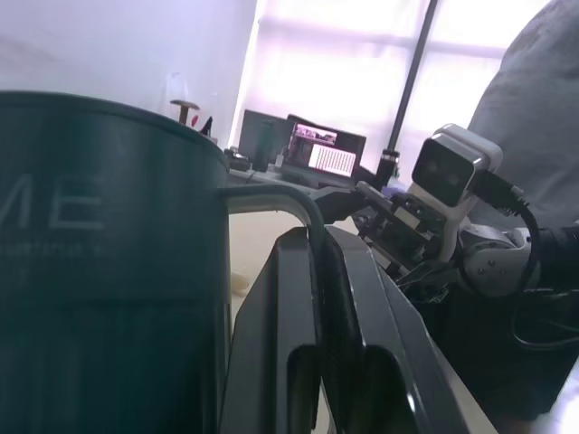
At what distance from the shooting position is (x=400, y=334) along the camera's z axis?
61mm

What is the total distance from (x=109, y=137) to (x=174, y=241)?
0.03 metres

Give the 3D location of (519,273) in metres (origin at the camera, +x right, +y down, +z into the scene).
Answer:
(0.207, 0.049, 0.318)

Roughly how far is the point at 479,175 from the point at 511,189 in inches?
1.00

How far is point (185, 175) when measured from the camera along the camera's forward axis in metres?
0.09

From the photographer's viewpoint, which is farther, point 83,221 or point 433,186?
point 433,186

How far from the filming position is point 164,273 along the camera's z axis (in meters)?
0.08

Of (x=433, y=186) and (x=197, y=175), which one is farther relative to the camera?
(x=433, y=186)

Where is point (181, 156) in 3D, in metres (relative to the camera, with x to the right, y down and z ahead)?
(-0.027, -0.016, 0.089)

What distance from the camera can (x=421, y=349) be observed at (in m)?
0.06

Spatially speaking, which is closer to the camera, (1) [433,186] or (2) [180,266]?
(2) [180,266]

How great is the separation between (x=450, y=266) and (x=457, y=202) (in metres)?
0.07

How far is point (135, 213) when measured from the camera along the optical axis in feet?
0.26

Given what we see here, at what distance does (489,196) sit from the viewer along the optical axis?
248 mm

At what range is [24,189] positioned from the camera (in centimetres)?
7.2

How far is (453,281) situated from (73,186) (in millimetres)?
325

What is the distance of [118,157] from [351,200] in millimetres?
193

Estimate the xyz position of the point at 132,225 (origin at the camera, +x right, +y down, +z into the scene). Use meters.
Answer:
(-0.035, 0.001, 0.080)

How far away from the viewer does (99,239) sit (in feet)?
0.25

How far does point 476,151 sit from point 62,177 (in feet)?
0.81

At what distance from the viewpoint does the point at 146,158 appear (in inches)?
3.26
